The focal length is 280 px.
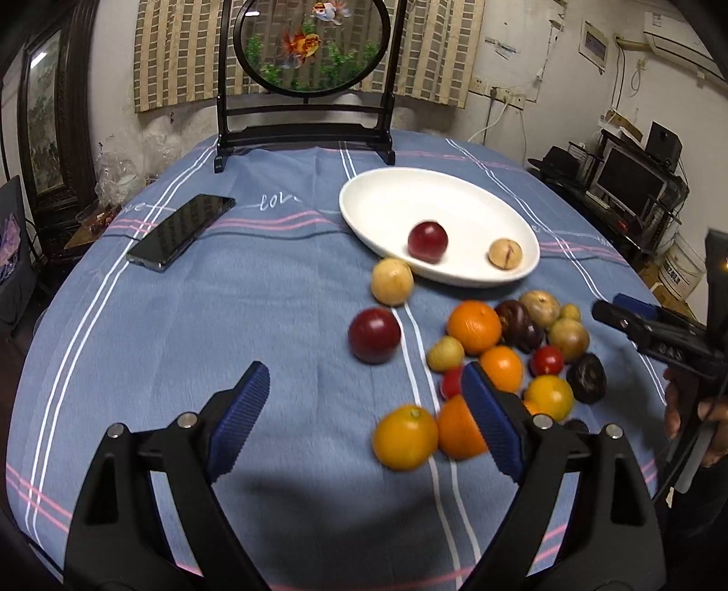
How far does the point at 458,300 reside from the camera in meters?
0.25

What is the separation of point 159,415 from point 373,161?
1.767 feet

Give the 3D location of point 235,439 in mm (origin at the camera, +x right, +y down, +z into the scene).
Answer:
(-41, 48, 73)

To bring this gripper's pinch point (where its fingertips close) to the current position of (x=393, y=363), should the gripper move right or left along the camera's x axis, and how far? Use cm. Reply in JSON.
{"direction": "right", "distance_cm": 2.2}

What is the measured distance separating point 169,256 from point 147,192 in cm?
20.4

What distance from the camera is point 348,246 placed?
28.7 cm

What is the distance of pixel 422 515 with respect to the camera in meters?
0.12

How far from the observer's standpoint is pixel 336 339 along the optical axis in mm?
209

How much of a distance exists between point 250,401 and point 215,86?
4.136 ft

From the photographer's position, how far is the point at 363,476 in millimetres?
136

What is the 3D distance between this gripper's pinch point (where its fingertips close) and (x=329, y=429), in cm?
6.2

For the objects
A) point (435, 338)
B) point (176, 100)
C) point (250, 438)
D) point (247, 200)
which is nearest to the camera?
point (250, 438)

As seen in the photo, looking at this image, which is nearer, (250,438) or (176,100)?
(250,438)

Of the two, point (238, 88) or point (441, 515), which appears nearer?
point (441, 515)

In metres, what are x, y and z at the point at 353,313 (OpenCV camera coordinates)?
(-0.009, 0.020, 0.230)

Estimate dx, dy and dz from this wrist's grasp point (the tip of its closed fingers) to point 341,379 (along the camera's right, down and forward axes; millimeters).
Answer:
(-15, 28, 54)

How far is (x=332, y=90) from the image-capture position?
0.45 m

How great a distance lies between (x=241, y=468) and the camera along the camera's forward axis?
0.13 meters

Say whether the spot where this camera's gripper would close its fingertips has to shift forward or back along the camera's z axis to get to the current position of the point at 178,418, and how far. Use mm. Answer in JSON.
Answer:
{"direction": "back", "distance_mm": 65}

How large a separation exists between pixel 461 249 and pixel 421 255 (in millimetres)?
70

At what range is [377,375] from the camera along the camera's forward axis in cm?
19.2

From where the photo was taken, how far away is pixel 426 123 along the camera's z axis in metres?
1.09

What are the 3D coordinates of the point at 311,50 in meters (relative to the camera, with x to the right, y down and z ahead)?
(-0.099, -0.452, 0.380)

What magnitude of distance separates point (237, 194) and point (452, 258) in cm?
30.7

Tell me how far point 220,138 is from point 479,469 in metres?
0.60

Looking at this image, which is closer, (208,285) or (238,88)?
(208,285)

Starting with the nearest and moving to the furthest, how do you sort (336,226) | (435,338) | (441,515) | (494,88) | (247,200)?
(441,515), (435,338), (336,226), (247,200), (494,88)
